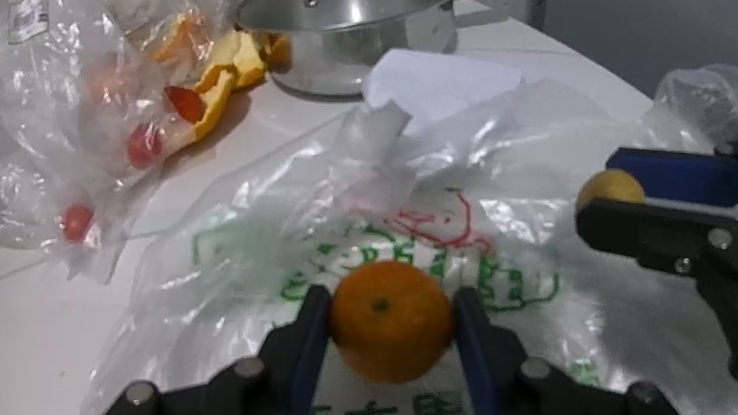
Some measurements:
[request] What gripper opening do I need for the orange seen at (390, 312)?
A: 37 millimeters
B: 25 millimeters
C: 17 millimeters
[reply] A
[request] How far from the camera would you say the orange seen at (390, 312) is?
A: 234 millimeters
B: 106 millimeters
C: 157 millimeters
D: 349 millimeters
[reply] B
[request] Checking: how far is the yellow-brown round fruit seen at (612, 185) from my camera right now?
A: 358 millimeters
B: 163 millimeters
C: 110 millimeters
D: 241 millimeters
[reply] C
